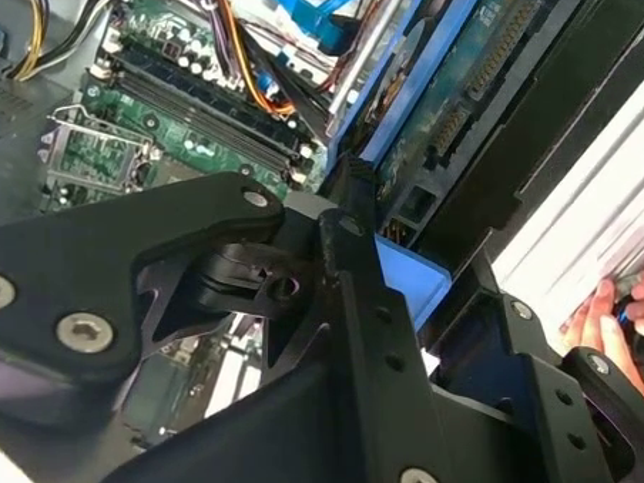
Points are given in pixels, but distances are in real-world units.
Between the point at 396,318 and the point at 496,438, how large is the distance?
23 millimetres

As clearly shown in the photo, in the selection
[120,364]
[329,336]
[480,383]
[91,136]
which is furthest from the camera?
[91,136]

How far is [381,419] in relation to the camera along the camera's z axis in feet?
0.223

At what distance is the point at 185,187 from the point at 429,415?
59mm

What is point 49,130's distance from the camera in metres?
0.404

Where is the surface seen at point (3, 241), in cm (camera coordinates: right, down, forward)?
(-4.0, 0.0, 7.5)

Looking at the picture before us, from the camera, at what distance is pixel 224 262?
10.4cm

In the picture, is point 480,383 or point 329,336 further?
point 480,383

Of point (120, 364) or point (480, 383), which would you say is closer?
point (120, 364)

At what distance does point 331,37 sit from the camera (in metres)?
0.322

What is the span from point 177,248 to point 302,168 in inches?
12.87

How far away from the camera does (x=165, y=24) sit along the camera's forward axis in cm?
38.5

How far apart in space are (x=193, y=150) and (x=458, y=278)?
0.331 metres

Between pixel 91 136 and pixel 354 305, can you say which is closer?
pixel 354 305

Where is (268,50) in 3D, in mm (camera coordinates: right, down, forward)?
(-32, -116, 348)

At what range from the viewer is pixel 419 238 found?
0.128 meters

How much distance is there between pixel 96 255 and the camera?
7.9 cm

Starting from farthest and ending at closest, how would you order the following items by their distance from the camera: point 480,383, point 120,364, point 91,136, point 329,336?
point 91,136 > point 480,383 > point 329,336 > point 120,364

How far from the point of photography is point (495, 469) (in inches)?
3.05

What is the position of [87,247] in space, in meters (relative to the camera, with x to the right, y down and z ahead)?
(-0.032, 0.001, 0.080)

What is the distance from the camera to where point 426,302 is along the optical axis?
0.418ft

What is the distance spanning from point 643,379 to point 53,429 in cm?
50.9

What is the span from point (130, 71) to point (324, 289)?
1.148ft
